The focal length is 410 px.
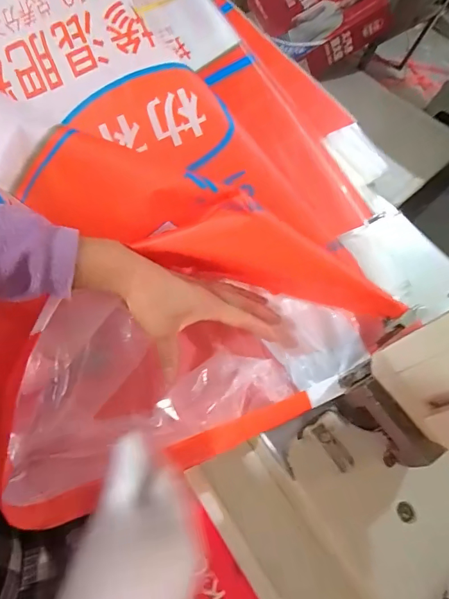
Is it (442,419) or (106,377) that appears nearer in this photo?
(442,419)

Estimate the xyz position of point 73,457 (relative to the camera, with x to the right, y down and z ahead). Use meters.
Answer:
(-0.142, 0.143, 0.369)

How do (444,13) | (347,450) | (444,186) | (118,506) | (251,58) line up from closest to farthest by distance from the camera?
(118,506) < (347,450) < (251,58) < (444,186) < (444,13)

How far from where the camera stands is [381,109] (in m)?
1.445

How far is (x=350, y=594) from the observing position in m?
0.408

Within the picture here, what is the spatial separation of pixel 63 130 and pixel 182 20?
448mm

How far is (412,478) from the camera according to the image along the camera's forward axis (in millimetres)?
441

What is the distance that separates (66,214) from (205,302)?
6.19 inches

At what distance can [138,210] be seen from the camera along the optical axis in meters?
0.384

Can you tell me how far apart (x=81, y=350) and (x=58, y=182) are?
0.548 feet

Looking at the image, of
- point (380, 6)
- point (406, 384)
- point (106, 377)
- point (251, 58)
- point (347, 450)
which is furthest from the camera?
point (380, 6)

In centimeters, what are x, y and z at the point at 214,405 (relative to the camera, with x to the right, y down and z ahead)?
(-1.6, 10.1, 41.6)

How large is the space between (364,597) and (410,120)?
1399 millimetres

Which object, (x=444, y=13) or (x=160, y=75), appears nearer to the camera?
(x=160, y=75)

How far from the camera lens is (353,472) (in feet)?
1.418

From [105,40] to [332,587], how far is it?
22.93 inches

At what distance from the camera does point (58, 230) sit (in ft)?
1.123

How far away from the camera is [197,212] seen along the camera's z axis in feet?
1.329

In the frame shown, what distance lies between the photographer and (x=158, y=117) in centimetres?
43.4

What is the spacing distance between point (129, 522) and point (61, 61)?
0.446 m

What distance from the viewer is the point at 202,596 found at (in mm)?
404

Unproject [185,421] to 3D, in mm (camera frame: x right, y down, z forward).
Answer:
(-44, 115, 406)

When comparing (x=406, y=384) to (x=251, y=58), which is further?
(x=251, y=58)
